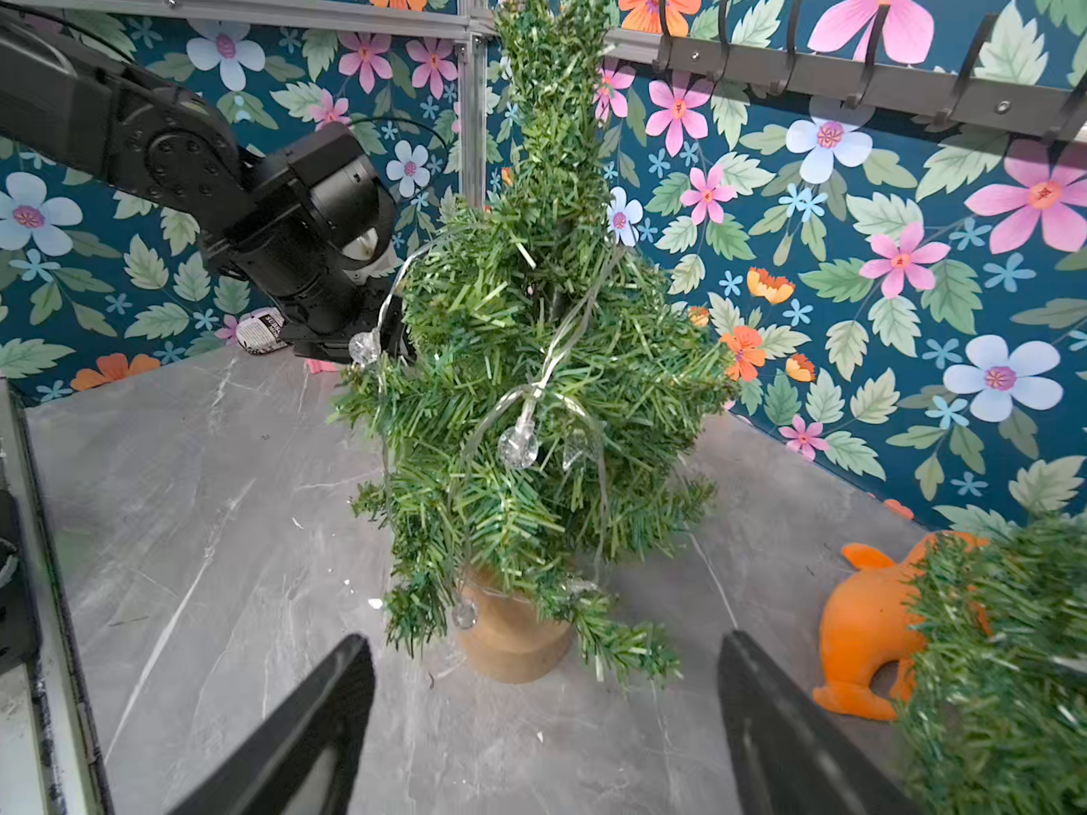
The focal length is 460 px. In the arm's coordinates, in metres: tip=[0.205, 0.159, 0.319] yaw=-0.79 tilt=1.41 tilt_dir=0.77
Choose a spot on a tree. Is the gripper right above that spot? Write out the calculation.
Tree: pixel (532, 290)
Where the gripper would land: below the picture
Error right in the picture ≈ -0.003 m
Error up in the picture ≈ 0.153 m
Picture right, in the arm's axes = (cos(yaw), sin(yaw)) = (cos(-0.79), sin(-0.79)) = (0.704, -0.710)
Picture up, in the arm's axes = (-sin(yaw), cos(yaw)) = (0.710, 0.704)
Move = error right × picture right + error up × picture up = -0.003 × (0.704, -0.710) + 0.153 × (0.710, 0.704) = (0.107, 0.110) m
New position = tip + move = (0.205, 0.159) + (0.107, 0.110) = (0.312, 0.269) m
Length of the move = √(0.107² + 0.110²) = 0.153 m
Lined up (within 0.02 m)? 0.153 ≥ 0.02, so no
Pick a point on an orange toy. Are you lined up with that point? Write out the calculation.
Orange toy: pixel (867, 638)
Where the gripper would land: below the picture
Error right in the picture ≈ 0.303 m
Error up in the picture ≈ 0.156 m
Picture right, in the arm's axes = (cos(yaw), sin(yaw)) = (cos(-0.79), sin(-0.79)) = (0.704, -0.710)
Picture up, in the arm's axes = (-sin(yaw), cos(yaw)) = (0.710, 0.704)
Move = error right × picture right + error up × picture up = 0.303 × (0.704, -0.710) + 0.156 × (0.710, 0.704) = (0.324, -0.105) m
New position = tip + move = (0.205, 0.159) + (0.324, -0.105) = (0.529, 0.054) m
Length of the move = √(0.324² + (-0.105)²) = 0.341 m
Lined up (within 0.02 m)? 0.341 ≥ 0.02, so no
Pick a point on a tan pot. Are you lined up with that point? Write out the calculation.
Tan pot: pixel (514, 646)
Where the gripper would land: below the picture
Error right in the picture ≈ 0.006 m
Error up in the picture ≈ 0.133 m
Picture right, in the arm's axes = (cos(yaw), sin(yaw)) = (cos(-0.79), sin(-0.79)) = (0.704, -0.710)
Picture up, in the arm's axes = (-sin(yaw), cos(yaw)) = (0.710, 0.704)
Move = error right × picture right + error up × picture up = 0.006 × (0.704, -0.710) + 0.133 × (0.710, 0.704) = (0.099, 0.089) m
New position = tip + move = (0.205, 0.159) + (0.099, 0.089) = (0.304, 0.248) m
Length of the move = √(0.099² + 0.089²) = 0.133 m
Lined up (within 0.02 m)? 0.133 ≥ 0.02, so no
